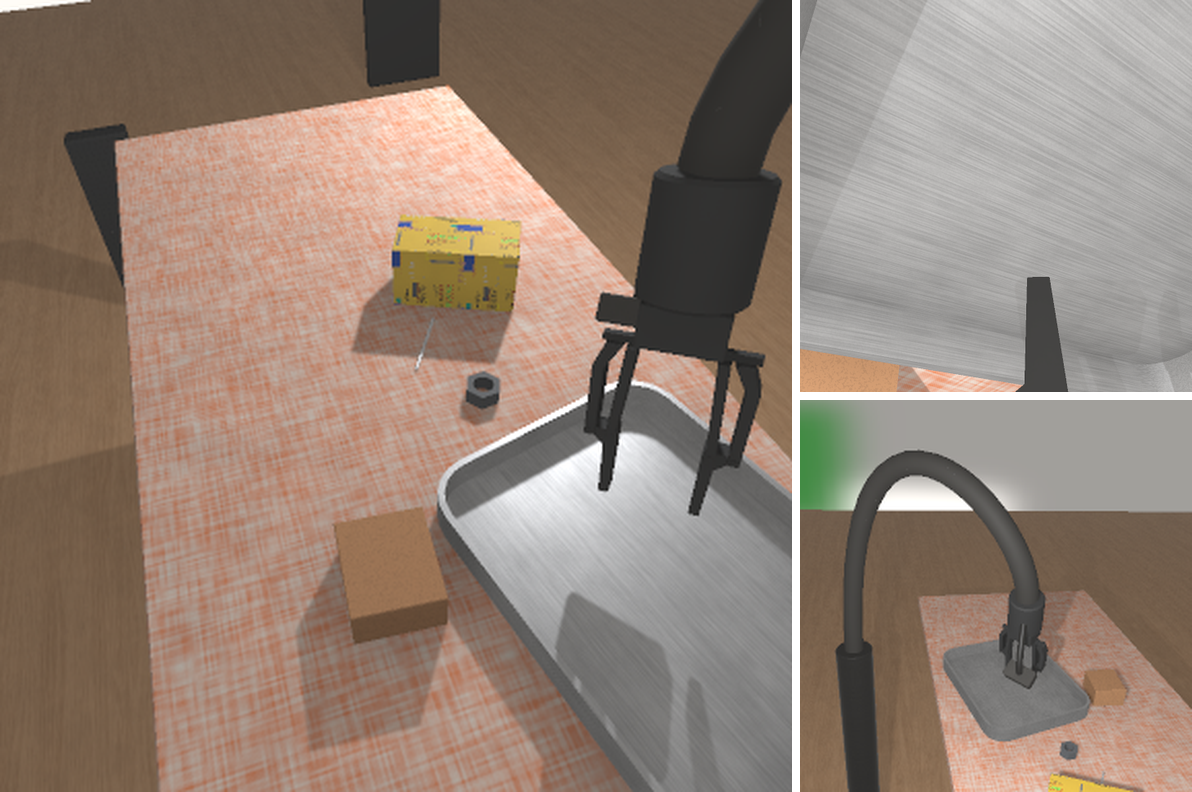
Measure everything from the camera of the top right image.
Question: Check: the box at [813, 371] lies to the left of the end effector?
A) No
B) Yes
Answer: B

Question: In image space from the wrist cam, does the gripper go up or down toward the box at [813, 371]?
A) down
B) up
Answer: A

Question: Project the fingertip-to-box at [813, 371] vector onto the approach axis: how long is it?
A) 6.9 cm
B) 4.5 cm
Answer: B

